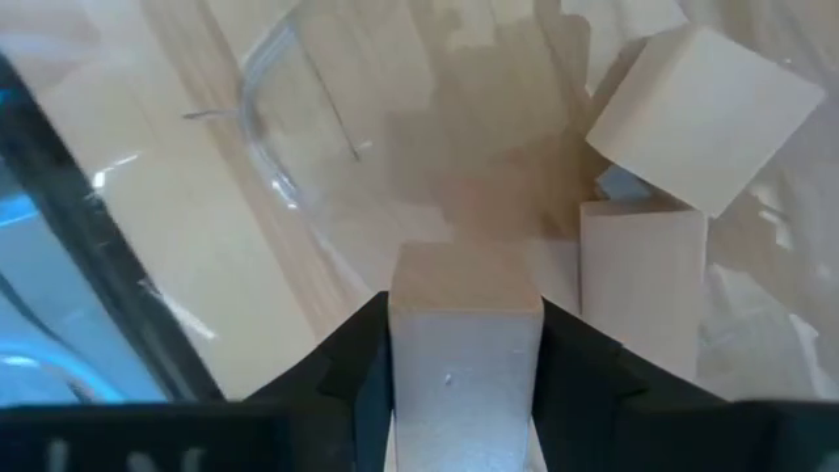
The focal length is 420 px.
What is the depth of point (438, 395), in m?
0.083
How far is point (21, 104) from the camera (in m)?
0.159
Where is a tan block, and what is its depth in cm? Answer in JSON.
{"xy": [467, 327], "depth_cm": 7.7}
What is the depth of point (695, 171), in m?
0.098
